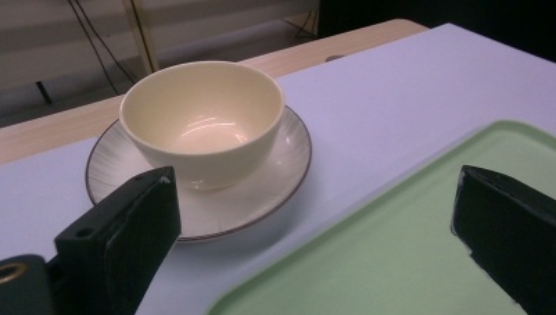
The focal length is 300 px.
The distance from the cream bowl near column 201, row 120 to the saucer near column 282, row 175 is 10.4 centimeters.
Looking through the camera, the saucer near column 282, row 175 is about 25.8 centimeters away.
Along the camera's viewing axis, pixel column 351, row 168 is 27.9 centimeters out.
